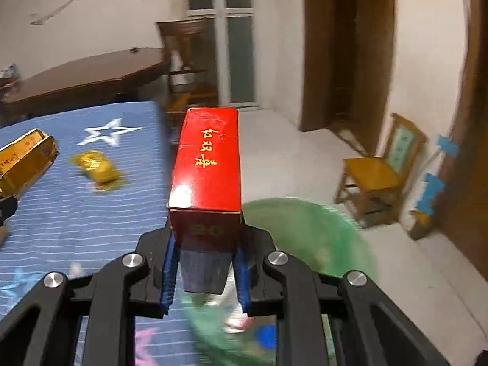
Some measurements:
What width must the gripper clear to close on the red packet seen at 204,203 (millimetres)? 23
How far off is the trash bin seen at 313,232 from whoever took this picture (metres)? 0.353
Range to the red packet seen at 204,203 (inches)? 3.2
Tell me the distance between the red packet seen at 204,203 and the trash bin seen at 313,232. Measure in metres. 0.333
